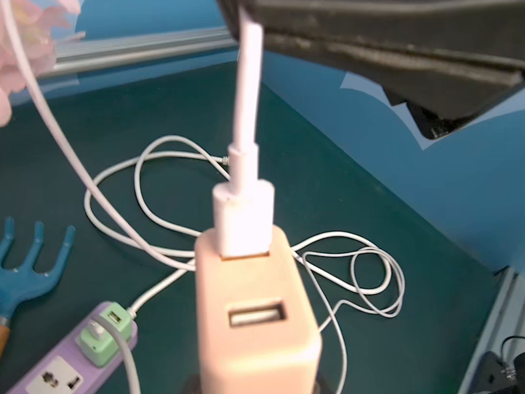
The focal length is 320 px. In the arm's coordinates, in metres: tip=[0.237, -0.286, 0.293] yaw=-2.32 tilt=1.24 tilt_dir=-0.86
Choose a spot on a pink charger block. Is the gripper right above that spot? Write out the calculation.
Pink charger block: pixel (254, 332)
Going straight down, the gripper lands at: (254, 378)
Offset right in the image: about -0.008 m
Offset up in the image: about 0.000 m
Image right, in the arm's axes = (cos(yaw), sin(yaw)) = (cos(-2.32), sin(-2.32)) = (-0.681, -0.732)
Image up, in the arm's axes = (-sin(yaw), cos(yaw)) = (0.732, -0.681)
Move = offset right * image right + offset up * image up = -0.008 * (-0.681, -0.732) + 0.000 * (0.732, -0.681) = (0.005, 0.006) m
New position = tip + move = (0.237, -0.286) + (0.005, 0.006) = (0.242, -0.280) m
Distance to move = sqrt(0.005^2 + 0.006^2) = 0.008 m
Lined up (within 0.02 m)? 0.008 < 0.02, so yes
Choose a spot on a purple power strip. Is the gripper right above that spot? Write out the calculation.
Purple power strip: pixel (36, 386)
Going straight down, the gripper lands at: (254, 378)
Offset right in the image: about -0.118 m
Offset up in the image: about 0.051 m, after correcting for the viewing angle (in raw pixels, the point is below the landing spot)
Image right, in the arm's axes = (cos(yaw), sin(yaw)) = (cos(-2.32), sin(-2.32)) = (-0.681, -0.732)
Image up, in the arm's axes = (-sin(yaw), cos(yaw)) = (0.732, -0.681)
Move = offset right * image right + offset up * image up = -0.118 * (-0.681, -0.732) + 0.051 * (0.732, -0.681) = (0.118, 0.052) m
New position = tip + move = (0.237, -0.286) + (0.118, 0.052) = (0.355, -0.234) m
Distance to move = sqrt(0.118^2 + 0.052^2) = 0.129 m
Lined up (within 0.02 m)? 0.129 >= 0.02, so no
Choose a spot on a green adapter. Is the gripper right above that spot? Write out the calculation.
Green adapter: pixel (97, 349)
Going straight down, the gripper lands at: (254, 378)
Offset right in the image: about -0.074 m
Offset up in the image: about 0.074 m
Image right, in the arm's axes = (cos(yaw), sin(yaw)) = (cos(-2.32), sin(-2.32)) = (-0.681, -0.732)
Image up, in the arm's axes = (-sin(yaw), cos(yaw)) = (0.732, -0.681)
Move = offset right * image right + offset up * image up = -0.074 * (-0.681, -0.732) + 0.074 * (0.732, -0.681) = (0.105, 0.004) m
New position = tip + move = (0.237, -0.286) + (0.105, 0.004) = (0.342, -0.282) m
Distance to move = sqrt(0.105^2 + 0.004^2) = 0.105 m
Lined up (within 0.02 m)? 0.105 >= 0.02, so no
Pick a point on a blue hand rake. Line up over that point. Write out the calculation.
Blue hand rake: pixel (15, 280)
Going straight down, the gripper lands at: (254, 378)
Offset right in the image: about -0.178 m
Offset up in the image: about 0.144 m
Image right, in the arm's axes = (cos(yaw), sin(yaw)) = (cos(-2.32), sin(-2.32)) = (-0.681, -0.732)
Image up, in the arm's axes = (-sin(yaw), cos(yaw)) = (0.732, -0.681)
Move = offset right * image right + offset up * image up = -0.178 * (-0.681, -0.732) + 0.144 * (0.732, -0.681) = (0.227, 0.032) m
New position = tip + move = (0.237, -0.286) + (0.227, 0.032) = (0.464, -0.254) m
Distance to move = sqrt(0.227^2 + 0.032^2) = 0.229 m
Already lined up (within 0.02 m)? 0.229 >= 0.02, so no
